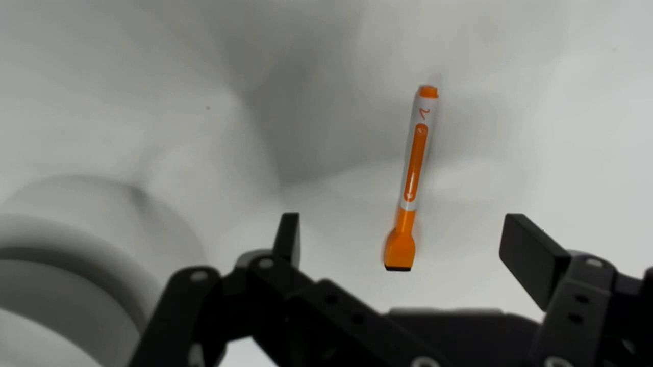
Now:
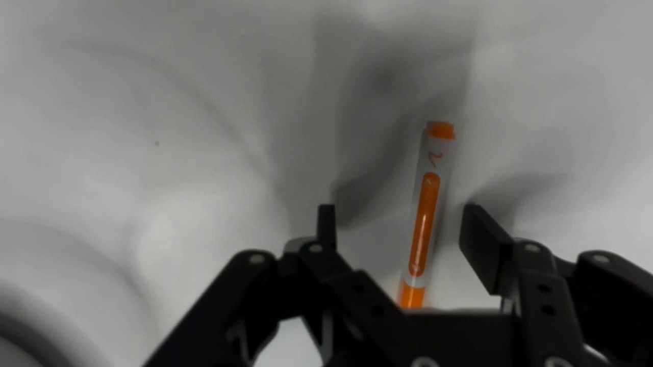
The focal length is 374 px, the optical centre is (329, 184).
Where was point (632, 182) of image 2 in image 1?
[557, 126]
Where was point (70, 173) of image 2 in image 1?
[132, 133]
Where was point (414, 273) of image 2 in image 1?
[408, 199]
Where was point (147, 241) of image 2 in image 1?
[196, 186]
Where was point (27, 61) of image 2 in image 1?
[98, 42]
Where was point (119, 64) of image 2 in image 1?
[177, 44]
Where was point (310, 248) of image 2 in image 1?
on the gripper
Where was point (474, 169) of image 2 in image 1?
[449, 120]
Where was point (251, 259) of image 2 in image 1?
on the gripper
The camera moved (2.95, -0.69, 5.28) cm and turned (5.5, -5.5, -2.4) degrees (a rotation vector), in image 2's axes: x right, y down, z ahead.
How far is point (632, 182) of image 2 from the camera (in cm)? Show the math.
Match in image 1: (557, 126)
Lens distortion: small
With the camera's turn undone = (557, 126) rotated by (-5.5, 5.5, 2.4) degrees = (609, 171)
Parallax in x = 609 - 632 = -23 px
Pixels from centre = 609 - 329 = 280 px
Depth = (focal length * move right - pixels from centre * move ahead) / parallax = (374 * 2.95 - 280 * 5.28) / (-23) = (1103.3 - 1478.4) / (-23) = -375.1 / (-23) = 16.3 cm
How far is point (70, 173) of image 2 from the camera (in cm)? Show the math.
Match in image 1: (132, 133)
Lens distortion: small
With the camera's turn undone = (132, 133) rotated by (-5.5, 5.5, 2.4) degrees = (179, 164)
Parallax in x = 179 - 70 = 109 px
Pixels from centre = 179 - 329 = -150 px
Depth = (focal length * move right - pixels from centre * move ahead) / parallax = (374 * 2.95 - (-150) * 5.28) / 109 = (1103.3 - (-792)) / 109 = 1895.3 / 109 = 17.4 cm
